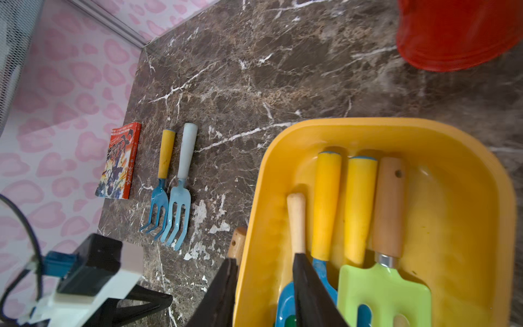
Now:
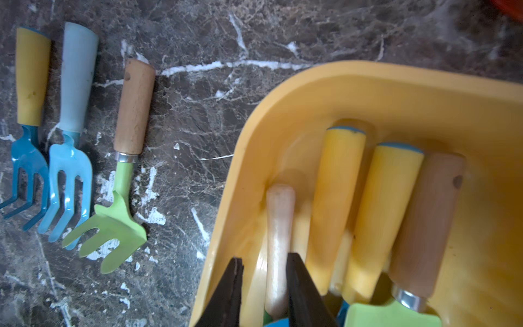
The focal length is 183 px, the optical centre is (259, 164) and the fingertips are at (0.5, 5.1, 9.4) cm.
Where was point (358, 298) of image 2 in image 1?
[350, 263]
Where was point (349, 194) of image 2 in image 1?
[335, 192]
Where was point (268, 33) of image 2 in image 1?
[284, 107]
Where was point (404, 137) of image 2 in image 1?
[365, 152]
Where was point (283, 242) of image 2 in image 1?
[299, 231]
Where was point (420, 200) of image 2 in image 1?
[379, 189]
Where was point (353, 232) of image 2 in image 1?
[343, 218]
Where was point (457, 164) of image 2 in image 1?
[397, 163]
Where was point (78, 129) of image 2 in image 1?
[185, 176]
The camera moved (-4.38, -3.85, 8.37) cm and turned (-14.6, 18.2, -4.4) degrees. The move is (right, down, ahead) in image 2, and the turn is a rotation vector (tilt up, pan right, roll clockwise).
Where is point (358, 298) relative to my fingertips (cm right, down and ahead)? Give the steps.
In image 1: (350, 263)
Lens distortion: small
Without the rotation = (350, 263) rotated by (14.6, -18.2, 4.4) degrees = (276, 207)
Disparity in y = 207 - 298 = -91 px
Pixels from centre = 207 - 164 = 43 px
Depth = (focal length * move down - pixels from centre * move ahead) / disparity = (183 * (-3.85) - 43 * 8.37) / (-91) = (-704.55 - 359.91) / (-91) = -1064.46 / (-91) = 11.7 cm
Right of the camera ≈ 6.4 cm
Down from the camera ≈ 8.1 cm
Offset = (right, down, depth) - fingertips = (6.4, 8.1, 11.7) - (0.5, 5.1, 9.4) = (5.9, 3.0, 2.3) cm
Would closing now pinch that exact spot? no
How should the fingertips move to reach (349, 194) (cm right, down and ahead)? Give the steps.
In image 1: (335, 192)
Lens distortion: small
Without the rotation = (335, 192) rotated by (14.6, -18.2, 4.4) degrees = (272, 148)
Disparity in x = 272 - 349 = -77 px
Pixels from centre = 272 - 259 = 13 px
Depth = (focal length * move right - pixels from centre * move ahead) / disparity = (183 * (-4.38) - 13 * 8.37) / (-77) = (-801.54 - 108.81) / (-77) = -910.35 / (-77) = 11.8 cm
Right of the camera = (x - centre x) * depth / focal length = (349 - 259) * 11.8 / 183 = 5.8 cm
Down from the camera = (y - centre y) * depth / focal length = (194 - 164) * 11.8 / 183 = 1.9 cm
Offset = (right, down, depth) - fingertips = (5.8, 1.9, 11.8) - (0.5, 5.1, 9.4) = (5.3, -3.2, 2.4) cm
Would closing now pinch that exact spot? no
